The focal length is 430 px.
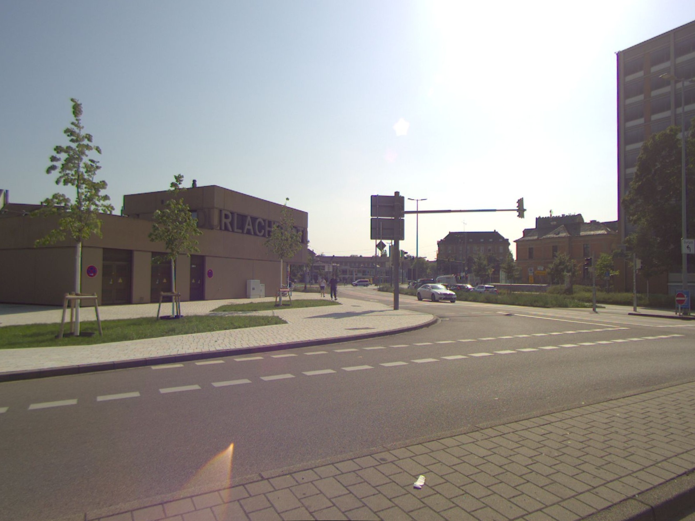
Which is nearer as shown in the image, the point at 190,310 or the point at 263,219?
the point at 190,310

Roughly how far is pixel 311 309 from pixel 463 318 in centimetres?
701

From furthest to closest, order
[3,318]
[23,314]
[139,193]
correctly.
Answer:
[139,193] > [23,314] > [3,318]

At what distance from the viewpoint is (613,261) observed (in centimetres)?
5999

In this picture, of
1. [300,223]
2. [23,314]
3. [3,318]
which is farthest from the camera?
[300,223]

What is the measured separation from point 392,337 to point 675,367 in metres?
5.62

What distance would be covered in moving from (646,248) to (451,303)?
23.8 m

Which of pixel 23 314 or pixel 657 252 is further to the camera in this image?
pixel 657 252

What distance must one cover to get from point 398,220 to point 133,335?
1631cm

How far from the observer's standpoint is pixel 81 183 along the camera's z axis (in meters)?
10.9

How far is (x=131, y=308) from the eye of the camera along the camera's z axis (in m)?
19.5

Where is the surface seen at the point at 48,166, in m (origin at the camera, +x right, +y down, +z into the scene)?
(-7.47, -2.27, 10.46)

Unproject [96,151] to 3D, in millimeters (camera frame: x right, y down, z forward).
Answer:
(-6580, -2744, 11013)

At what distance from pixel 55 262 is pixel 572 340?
22730mm

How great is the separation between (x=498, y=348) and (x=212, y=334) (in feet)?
21.8

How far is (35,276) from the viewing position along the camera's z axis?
70.8 feet

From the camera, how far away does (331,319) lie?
15202mm

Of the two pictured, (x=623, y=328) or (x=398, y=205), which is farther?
(x=398, y=205)

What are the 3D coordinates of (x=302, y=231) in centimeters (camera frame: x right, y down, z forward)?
(-418, -259, 4002)

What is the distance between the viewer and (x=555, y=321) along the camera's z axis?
15326 millimetres

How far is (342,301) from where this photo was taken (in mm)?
26054

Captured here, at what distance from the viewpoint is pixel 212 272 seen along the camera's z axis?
94.1 feet

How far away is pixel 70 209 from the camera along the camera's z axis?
1047cm
